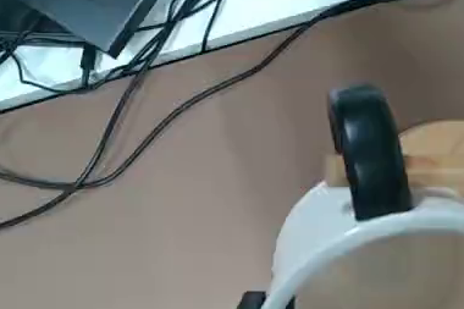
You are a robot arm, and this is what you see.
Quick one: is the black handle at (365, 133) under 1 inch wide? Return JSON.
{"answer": true}
